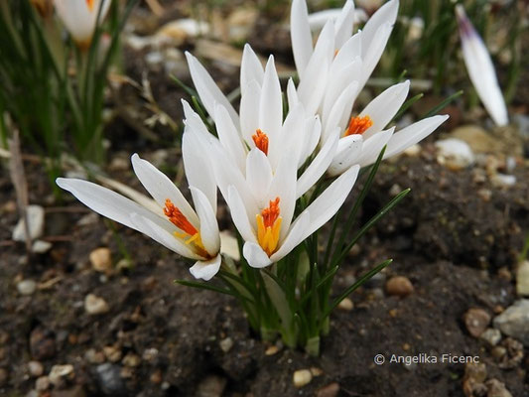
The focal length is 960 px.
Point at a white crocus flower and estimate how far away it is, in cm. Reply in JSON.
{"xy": [172, 209], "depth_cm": 25.7}
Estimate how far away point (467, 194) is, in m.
0.347
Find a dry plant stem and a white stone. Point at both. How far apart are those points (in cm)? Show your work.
Dry plant stem: at (20, 185), depth: about 34.1 cm
White stone: at (455, 153), depth: about 37.4 cm
Gap across the image: about 16.2 cm
Depth gap = 37.4 - 34.1 = 3.3 cm
Straight-line distance = sqrt(gap across the image^2 + depth gap^2) = sqrt(16.2^2 + 3.3^2) = 16.5 cm
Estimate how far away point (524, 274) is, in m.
0.330
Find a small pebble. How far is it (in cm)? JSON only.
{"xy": [32, 223], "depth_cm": 35.3}
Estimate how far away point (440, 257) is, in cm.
33.6
